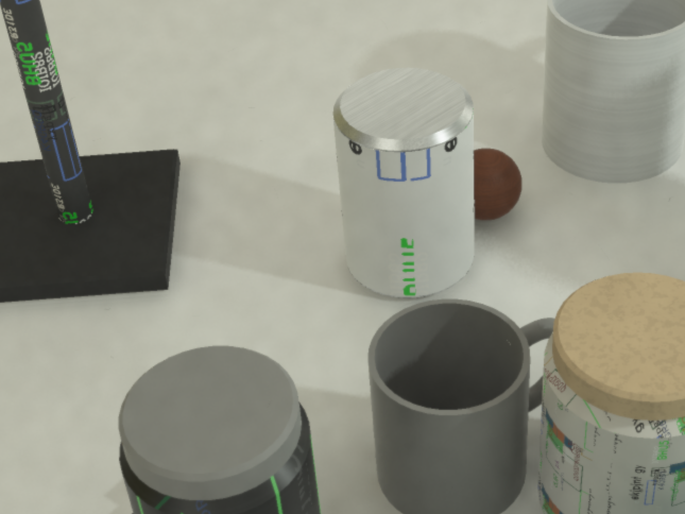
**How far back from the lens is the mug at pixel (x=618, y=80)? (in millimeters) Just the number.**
741

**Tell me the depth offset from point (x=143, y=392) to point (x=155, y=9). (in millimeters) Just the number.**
484

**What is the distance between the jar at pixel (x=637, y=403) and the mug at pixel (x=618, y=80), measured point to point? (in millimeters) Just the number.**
283

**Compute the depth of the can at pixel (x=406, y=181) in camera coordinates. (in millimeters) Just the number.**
666

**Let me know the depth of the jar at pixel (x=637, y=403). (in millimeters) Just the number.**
512

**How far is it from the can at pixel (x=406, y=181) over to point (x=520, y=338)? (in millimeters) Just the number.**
120

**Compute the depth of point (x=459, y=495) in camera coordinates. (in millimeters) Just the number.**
590

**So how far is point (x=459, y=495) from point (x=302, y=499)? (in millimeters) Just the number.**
111

